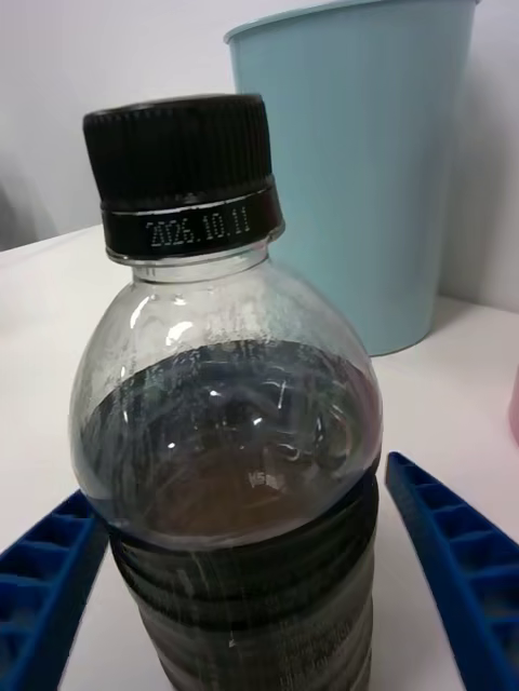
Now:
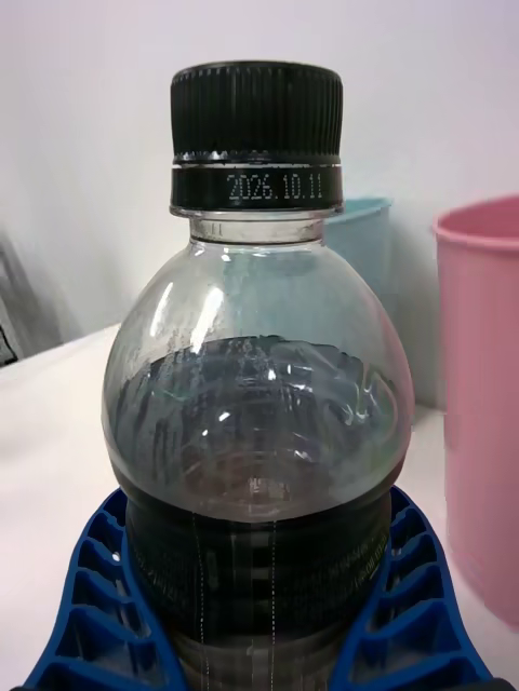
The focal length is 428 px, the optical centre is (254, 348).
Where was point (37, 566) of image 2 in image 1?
[0, 446]
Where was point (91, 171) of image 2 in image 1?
[69, 21]
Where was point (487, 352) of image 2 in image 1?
out of view
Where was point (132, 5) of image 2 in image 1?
out of view
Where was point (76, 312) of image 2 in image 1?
[53, 213]
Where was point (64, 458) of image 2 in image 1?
[36, 340]
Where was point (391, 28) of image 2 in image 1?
out of view
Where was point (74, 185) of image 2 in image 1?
[48, 45]
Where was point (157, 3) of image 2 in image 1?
out of view
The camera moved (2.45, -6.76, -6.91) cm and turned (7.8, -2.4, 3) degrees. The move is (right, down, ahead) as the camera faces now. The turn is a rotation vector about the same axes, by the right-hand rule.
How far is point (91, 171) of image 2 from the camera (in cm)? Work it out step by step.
Same point in image 1: (69, 21)
Lens distortion: too large to triangulate
Depth by eye ~ 82.5 cm
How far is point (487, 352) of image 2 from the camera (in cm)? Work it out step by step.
Same point in image 1: out of view, so can't triangulate
Depth by eye ~ 18.6 cm
